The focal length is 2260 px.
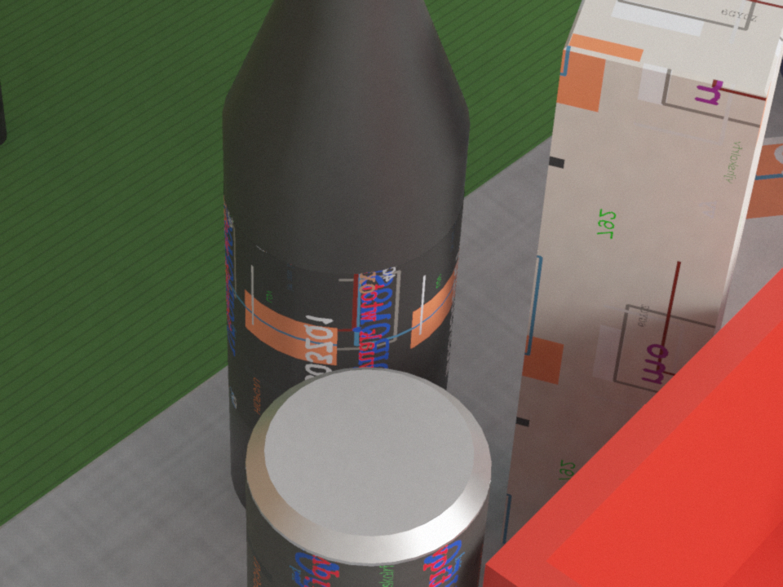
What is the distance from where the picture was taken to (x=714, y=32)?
0.498 meters

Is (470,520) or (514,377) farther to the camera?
(514,377)

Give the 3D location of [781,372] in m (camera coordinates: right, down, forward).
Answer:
(0.096, 0.020, 0.556)

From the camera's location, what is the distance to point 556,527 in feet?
1.607

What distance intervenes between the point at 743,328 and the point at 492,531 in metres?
0.132

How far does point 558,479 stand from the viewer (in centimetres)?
60.4

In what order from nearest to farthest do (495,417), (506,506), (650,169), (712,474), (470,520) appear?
(470,520) → (650,169) → (712,474) → (506,506) → (495,417)

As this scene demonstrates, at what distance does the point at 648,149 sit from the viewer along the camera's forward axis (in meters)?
0.508

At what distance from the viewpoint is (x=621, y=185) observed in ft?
1.700

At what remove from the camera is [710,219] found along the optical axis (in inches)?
20.38

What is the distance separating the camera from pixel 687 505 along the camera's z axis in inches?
21.69

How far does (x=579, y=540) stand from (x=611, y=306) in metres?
0.075

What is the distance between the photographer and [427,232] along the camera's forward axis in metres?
0.544

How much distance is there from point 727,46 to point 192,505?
0.224 metres

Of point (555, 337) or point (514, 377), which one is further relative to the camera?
point (514, 377)

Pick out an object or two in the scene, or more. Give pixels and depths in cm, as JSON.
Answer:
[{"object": "box", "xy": [636, 218], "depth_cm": 52.5}]

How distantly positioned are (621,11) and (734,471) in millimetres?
132

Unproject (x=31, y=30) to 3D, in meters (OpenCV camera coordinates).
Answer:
(-0.297, -0.217, 1.864)
